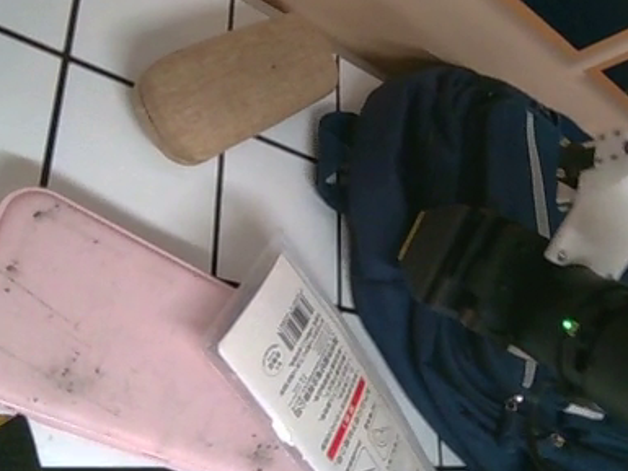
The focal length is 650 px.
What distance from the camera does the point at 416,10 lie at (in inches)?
19.14

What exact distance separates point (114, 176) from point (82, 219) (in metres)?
0.05

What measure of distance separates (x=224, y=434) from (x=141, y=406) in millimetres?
45

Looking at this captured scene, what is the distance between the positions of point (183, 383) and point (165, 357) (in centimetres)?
1.5

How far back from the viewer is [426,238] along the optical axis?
0.37 metres

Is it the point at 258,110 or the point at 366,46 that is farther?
the point at 366,46

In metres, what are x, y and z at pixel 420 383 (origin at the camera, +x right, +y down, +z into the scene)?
(0.072, 0.100, 0.438)

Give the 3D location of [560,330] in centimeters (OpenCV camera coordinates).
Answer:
(11.9, 4.5, 30.9)

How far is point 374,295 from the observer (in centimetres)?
42.6

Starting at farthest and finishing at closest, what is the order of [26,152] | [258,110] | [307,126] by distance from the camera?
[307,126], [258,110], [26,152]

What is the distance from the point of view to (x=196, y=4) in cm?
40.6

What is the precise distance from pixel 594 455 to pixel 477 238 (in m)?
0.30

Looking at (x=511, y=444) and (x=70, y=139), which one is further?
(x=511, y=444)

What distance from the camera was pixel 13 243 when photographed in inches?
10.40

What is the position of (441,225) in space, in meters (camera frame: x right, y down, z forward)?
(0.073, -0.006, 0.366)

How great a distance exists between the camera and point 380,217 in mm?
409

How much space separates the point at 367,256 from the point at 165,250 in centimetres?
13.2

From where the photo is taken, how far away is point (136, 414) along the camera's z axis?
0.28 meters

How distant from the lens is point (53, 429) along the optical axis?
284mm

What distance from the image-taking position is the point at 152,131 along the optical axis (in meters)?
0.36

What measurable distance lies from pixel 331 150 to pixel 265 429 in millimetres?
196

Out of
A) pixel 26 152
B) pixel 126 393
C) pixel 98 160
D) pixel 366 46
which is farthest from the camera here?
pixel 366 46

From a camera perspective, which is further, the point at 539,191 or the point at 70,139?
the point at 539,191
